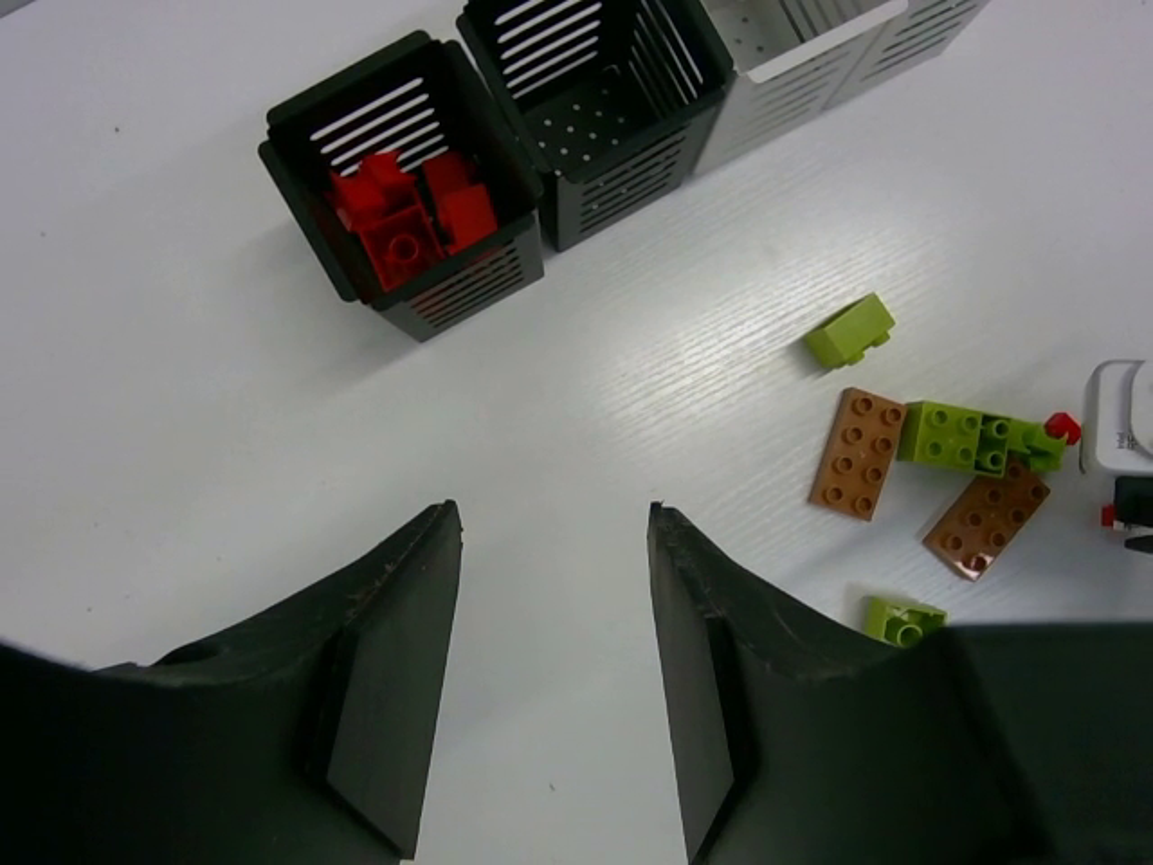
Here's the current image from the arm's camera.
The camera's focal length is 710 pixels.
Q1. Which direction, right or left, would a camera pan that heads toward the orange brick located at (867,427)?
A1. Right

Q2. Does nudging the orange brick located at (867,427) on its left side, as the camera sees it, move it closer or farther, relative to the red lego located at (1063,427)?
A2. Closer

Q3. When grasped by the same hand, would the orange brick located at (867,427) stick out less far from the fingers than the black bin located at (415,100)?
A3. Yes

